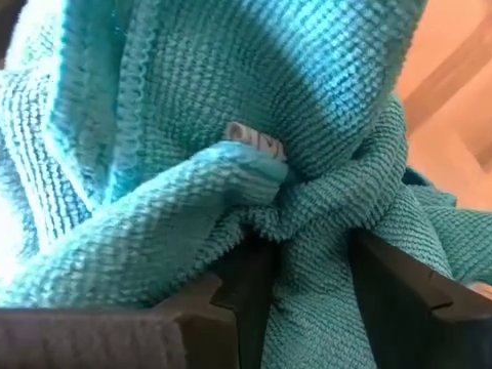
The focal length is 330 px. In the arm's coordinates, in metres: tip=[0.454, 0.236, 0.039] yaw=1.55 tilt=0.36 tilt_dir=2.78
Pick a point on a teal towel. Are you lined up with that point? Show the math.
Teal towel: at (115, 195)
Spot straight below the gripper: (316, 245)
Error right in the picture ≈ -0.053 m
Error up in the picture ≈ 0.018 m
Picture right, in the arm's axes = (cos(yaw), sin(yaw)) = (cos(1.55), sin(1.55)) = (0.021, 1.000)
Picture up, in the arm's axes = (-sin(yaw), cos(yaw)) = (-1.000, 0.021)
Move = error right × picture right + error up × picture up = -0.053 × (0.021, 1.000) + 0.018 × (-1.000, 0.021) = (-0.019, -0.053) m
Goal = tip + move = (0.454, 0.236) + (-0.019, -0.053) = (0.435, 0.183) m
Length of the move = √((-0.019)² + (-0.053)²) = 0.056 m
Lined up (within 0.02 m)? 0.056 ≥ 0.02, so no
